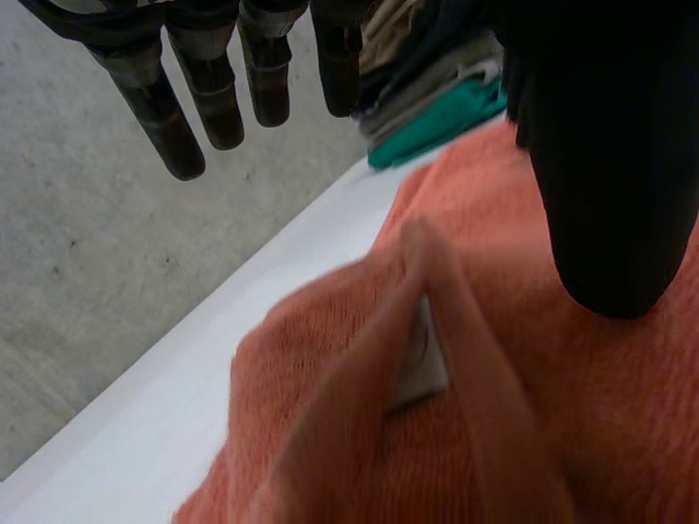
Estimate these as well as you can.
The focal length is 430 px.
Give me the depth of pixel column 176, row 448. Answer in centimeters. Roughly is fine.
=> Around 26 cm
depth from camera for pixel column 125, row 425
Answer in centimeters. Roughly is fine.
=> Around 36 cm
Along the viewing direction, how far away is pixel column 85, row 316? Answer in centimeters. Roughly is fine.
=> Around 54 cm
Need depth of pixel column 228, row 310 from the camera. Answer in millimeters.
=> Around 470 mm
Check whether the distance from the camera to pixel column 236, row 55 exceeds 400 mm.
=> Yep
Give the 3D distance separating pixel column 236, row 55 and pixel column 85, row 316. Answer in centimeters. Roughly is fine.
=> Around 49 cm
